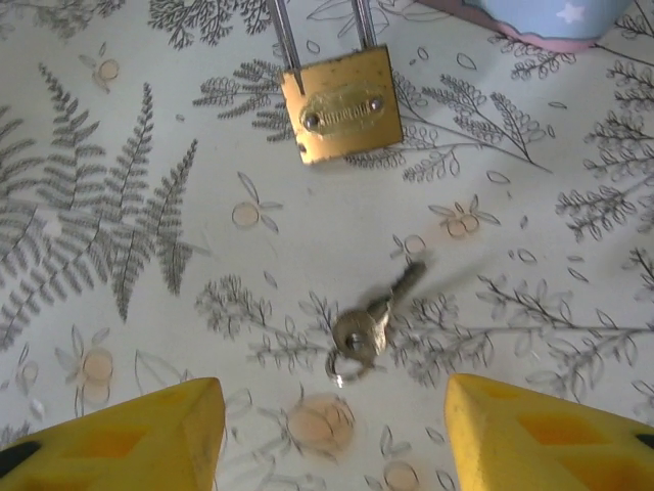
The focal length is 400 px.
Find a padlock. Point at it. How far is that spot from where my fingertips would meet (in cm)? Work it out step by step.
Where the fingertips would meet: at (335, 397), depth ≈ 9.3 cm
Padlock: at (341, 101), depth ≈ 10.5 cm
Ahead = object depth - fingertip depth = 10.5 - 9.3 = 1.2 cm
Right of the fingertips ≈ 0.2 cm
Down from the fingertips ≈ -7.3 cm
Total distance = √(ahead² + right² + down²) = √(1.2² + 0.2² + (-7.3)²) = 7.4 cm
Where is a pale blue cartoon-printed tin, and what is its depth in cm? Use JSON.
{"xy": [566, 26], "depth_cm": 10.5}
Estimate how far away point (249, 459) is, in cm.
11.5
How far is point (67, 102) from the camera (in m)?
0.139
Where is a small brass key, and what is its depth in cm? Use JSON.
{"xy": [360, 329], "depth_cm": 11.5}
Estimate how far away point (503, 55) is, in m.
0.118
